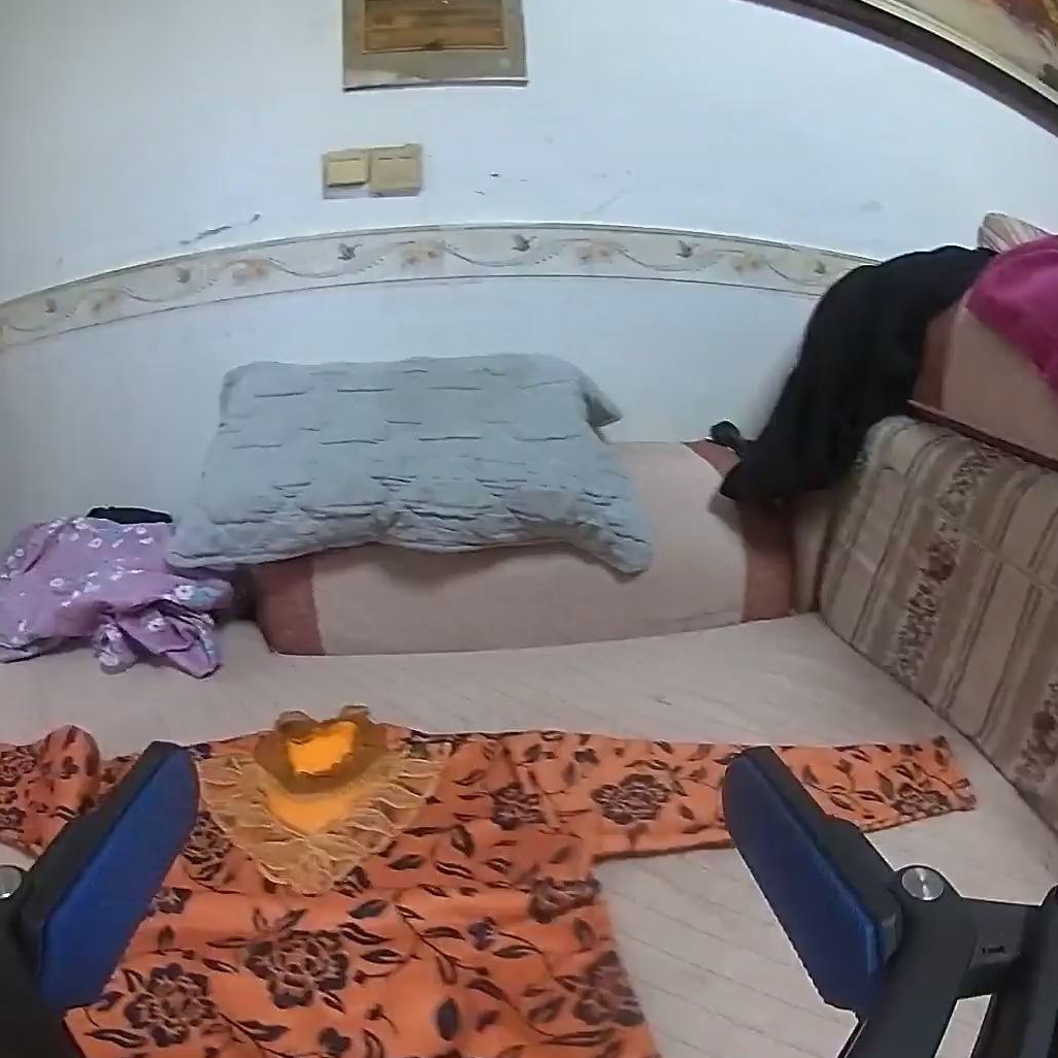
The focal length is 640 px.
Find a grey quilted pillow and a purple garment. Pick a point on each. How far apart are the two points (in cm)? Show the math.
Grey quilted pillow: pixel (419, 453), depth ~ 83.3 cm
Purple garment: pixel (103, 583), depth ~ 78.6 cm
Difference in the image plane ~ 47.3 cm
Depth difference = 83.3 - 78.6 = 4.7 cm
Distance = sqrt(difference in the image plane**2 + depth difference**2) = sqrt(47.3**2 + 4.7**2) = 47.5 cm
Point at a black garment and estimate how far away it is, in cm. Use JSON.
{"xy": [854, 373], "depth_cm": 76.2}
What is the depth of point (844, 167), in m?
0.93
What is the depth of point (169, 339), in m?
1.03
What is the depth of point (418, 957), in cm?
38.5
